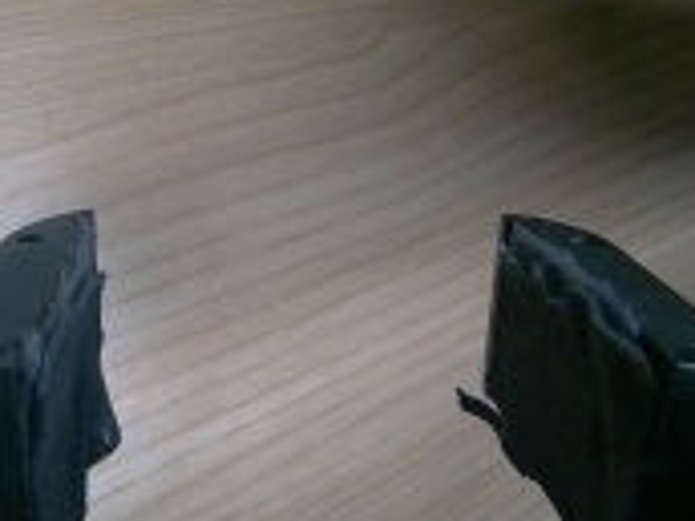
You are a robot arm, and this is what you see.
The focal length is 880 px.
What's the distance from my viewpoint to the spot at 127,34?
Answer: 0.188 meters.
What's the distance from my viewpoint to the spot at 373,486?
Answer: 0.176 meters.
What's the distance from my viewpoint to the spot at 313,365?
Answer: 0.180 meters.
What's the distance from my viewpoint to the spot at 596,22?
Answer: 0.268 meters.
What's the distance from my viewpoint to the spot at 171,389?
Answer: 0.163 meters.
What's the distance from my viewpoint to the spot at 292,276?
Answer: 0.186 meters.
